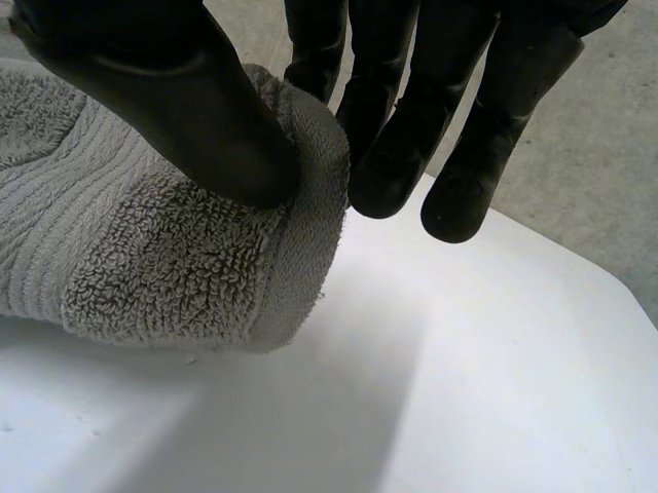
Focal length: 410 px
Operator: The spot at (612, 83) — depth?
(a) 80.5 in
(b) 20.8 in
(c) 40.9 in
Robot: (b)
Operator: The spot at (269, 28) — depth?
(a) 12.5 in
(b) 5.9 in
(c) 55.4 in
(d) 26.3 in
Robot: (d)
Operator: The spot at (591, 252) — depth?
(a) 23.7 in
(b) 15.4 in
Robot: (a)
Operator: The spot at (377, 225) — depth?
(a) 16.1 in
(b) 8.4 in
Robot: (a)
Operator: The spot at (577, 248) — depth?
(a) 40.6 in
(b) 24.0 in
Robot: (b)
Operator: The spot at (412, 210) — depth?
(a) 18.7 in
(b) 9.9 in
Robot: (a)
